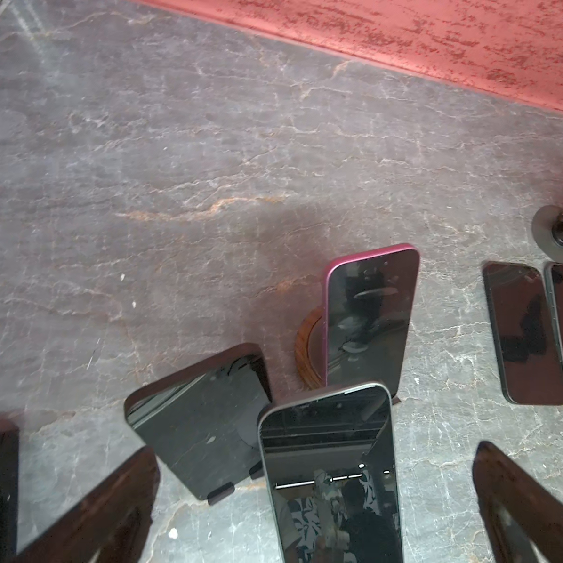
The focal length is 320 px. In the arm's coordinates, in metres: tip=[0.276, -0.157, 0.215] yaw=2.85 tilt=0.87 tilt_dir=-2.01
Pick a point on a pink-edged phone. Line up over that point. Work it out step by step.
Pink-edged phone: pixel (371, 281)
Going straight down, the gripper lands at: (288, 447)
Offset right in the image ≈ 0.054 m
Offset up in the image ≈ 0.091 m
Image right, in the arm's axes = (cos(yaw), sin(yaw)) = (cos(2.85), sin(2.85)) = (-0.958, 0.287)
Image up, in the arm's axes = (-sin(yaw), cos(yaw)) = (-0.287, -0.958)
Move = offset right × image right + offset up × image up = 0.054 × (-0.958, 0.287) + 0.091 × (-0.287, -0.958) = (-0.078, -0.072) m
New position = tip + move = (0.276, -0.157) + (-0.078, -0.072) = (0.198, -0.229) m
Length of the move = √((-0.078)² + (-0.072)²) = 0.106 m
Lined up to begin with (within 0.02 m)? 0.106 ≥ 0.02, so no
